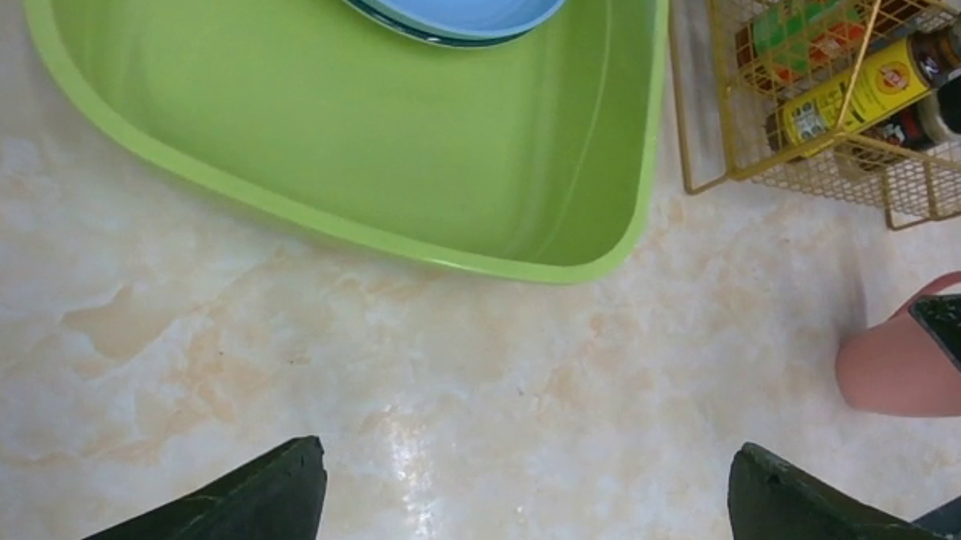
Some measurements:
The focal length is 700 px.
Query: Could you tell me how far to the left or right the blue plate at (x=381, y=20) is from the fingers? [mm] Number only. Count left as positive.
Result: 72
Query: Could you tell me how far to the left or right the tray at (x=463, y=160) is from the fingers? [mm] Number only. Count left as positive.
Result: 32
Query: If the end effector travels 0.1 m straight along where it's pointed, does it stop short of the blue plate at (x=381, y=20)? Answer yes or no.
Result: yes
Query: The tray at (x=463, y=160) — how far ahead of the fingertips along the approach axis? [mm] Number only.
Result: 267
